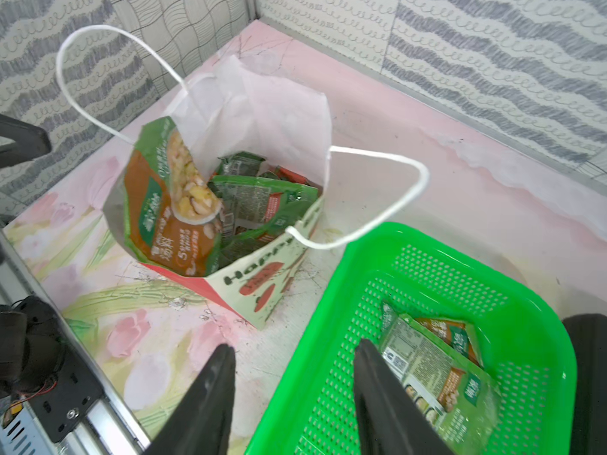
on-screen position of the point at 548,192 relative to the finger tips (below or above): above
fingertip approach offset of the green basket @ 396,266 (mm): 281
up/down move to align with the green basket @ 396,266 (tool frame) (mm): down 200
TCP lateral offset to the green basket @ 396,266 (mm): right 156
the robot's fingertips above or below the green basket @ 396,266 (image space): below
